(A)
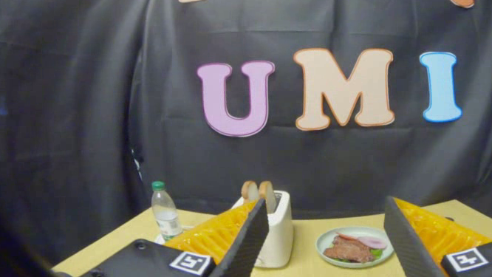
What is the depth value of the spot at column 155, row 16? ~91.7 cm
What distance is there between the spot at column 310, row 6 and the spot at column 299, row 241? ~90.0 cm
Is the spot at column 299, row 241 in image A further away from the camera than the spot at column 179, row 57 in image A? no
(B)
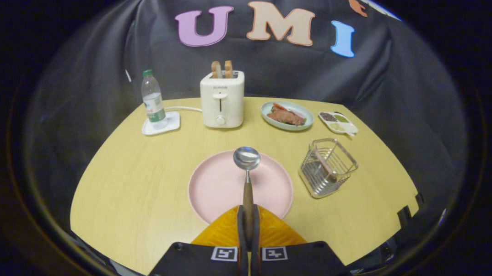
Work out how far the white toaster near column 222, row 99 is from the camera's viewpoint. ~39.3 cm
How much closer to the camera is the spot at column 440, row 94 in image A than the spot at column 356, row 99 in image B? 12.4 cm
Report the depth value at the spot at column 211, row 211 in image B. ~23.9 cm
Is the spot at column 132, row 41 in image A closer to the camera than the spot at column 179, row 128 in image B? no
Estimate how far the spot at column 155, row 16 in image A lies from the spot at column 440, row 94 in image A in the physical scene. ~125.1 cm
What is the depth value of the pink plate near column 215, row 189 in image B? ~28.1 cm
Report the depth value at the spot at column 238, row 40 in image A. ~83.3 cm
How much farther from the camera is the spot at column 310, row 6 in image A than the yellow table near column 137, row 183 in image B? 46.9 cm
